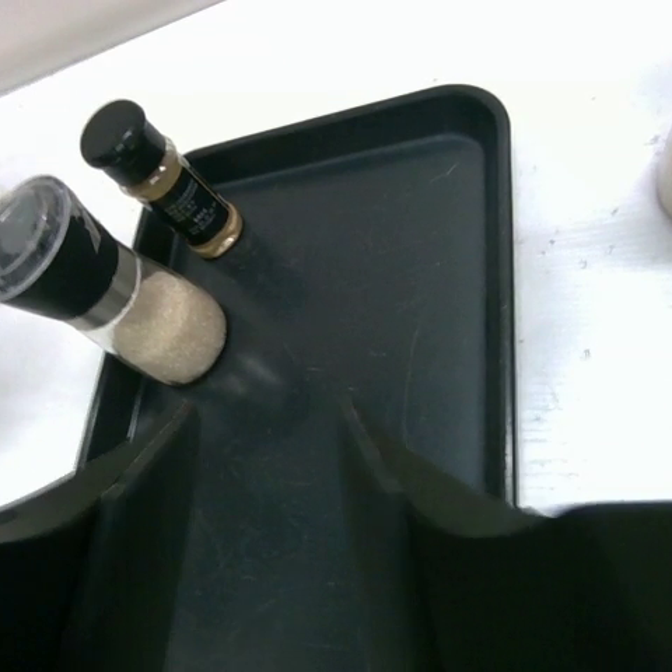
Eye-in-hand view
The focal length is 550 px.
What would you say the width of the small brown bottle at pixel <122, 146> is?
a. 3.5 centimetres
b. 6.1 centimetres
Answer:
a
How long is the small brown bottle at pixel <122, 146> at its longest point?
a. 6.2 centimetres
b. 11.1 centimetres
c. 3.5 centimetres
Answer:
b
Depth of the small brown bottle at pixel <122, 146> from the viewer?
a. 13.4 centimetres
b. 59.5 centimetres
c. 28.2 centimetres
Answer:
c
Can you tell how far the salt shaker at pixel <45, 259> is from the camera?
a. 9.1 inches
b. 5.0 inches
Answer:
a
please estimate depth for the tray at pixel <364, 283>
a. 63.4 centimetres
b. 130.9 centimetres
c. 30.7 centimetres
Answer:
c
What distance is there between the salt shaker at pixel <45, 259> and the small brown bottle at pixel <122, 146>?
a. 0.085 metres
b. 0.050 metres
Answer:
a
